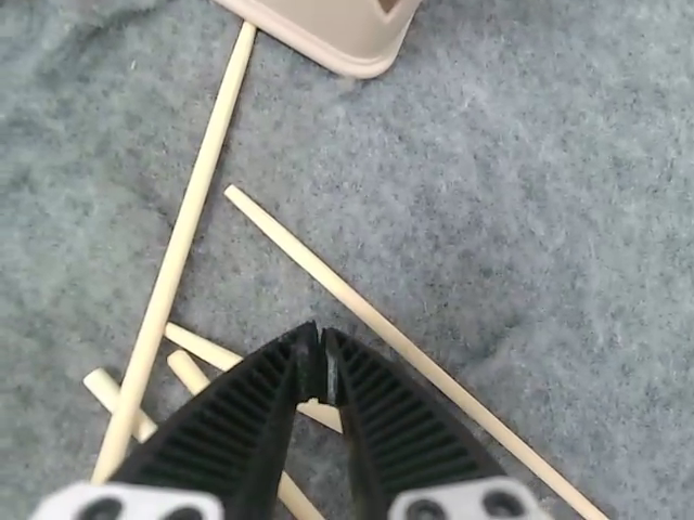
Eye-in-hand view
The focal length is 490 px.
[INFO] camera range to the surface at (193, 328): 5.6 in.
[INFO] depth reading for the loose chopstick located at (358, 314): 6.3 in.
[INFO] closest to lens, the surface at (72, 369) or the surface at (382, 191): The surface at (72, 369).
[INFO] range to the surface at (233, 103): 6.2 in.
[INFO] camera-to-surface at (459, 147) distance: 7.4 in.
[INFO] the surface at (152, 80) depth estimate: 6.0 in.
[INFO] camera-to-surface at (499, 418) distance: 6.8 in.
